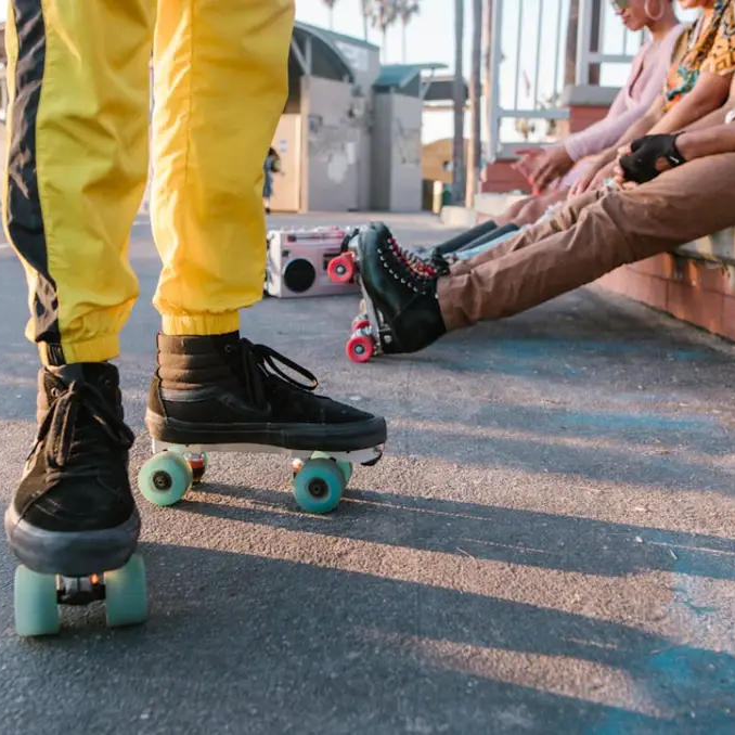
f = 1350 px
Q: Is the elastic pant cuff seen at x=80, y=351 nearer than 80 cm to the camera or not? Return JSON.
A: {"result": false}
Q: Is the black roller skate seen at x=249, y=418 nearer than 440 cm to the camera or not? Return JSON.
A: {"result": true}
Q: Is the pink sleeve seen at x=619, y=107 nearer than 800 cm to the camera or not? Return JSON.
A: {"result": true}
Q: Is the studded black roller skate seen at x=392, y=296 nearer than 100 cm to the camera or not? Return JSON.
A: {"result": false}
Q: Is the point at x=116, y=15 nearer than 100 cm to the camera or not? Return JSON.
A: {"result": false}
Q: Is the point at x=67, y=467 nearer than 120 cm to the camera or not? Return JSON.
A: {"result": false}
